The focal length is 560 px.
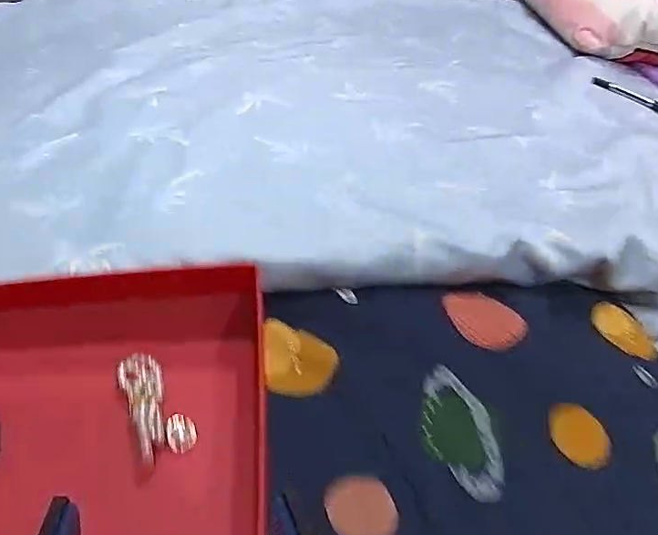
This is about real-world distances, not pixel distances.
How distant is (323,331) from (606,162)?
30.7 cm

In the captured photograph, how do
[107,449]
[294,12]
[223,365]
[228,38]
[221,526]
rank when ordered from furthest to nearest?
[294,12]
[228,38]
[223,365]
[107,449]
[221,526]

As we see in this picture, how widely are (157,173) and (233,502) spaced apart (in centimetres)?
23.1

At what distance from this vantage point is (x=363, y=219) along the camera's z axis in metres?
0.329

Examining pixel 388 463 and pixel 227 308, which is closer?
pixel 388 463

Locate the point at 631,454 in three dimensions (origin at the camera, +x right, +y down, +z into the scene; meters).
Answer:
(0.161, 0.083, 0.249)

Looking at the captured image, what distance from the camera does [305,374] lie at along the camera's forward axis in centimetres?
27.4

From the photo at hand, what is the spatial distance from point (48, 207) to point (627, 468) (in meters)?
0.368

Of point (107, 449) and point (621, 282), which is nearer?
point (107, 449)

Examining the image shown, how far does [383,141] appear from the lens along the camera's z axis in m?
0.412

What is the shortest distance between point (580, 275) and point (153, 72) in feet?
1.399

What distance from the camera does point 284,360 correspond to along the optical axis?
0.280 m

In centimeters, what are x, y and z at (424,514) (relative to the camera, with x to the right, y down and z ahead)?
(4.4, 9.9, 21.8)

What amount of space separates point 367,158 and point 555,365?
185 millimetres

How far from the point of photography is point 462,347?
0.291 metres

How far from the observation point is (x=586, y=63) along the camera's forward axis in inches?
26.31

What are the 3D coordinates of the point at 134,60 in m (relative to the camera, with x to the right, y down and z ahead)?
(-0.194, -0.231, 0.559)

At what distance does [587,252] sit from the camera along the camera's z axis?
330 mm

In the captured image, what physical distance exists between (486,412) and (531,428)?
2.5cm

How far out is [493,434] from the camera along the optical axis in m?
0.254

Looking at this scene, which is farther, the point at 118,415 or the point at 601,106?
the point at 601,106

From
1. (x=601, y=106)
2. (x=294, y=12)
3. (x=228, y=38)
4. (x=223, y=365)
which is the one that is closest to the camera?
(x=223, y=365)

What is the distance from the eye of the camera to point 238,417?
0.251 metres
